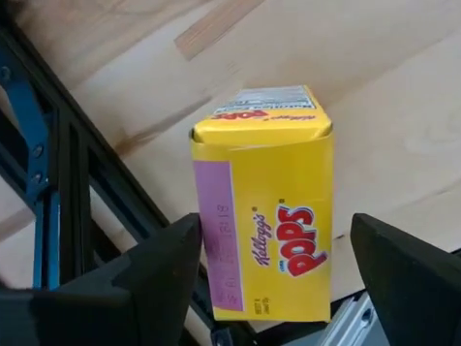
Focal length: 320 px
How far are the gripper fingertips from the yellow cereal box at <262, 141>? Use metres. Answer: 0.037
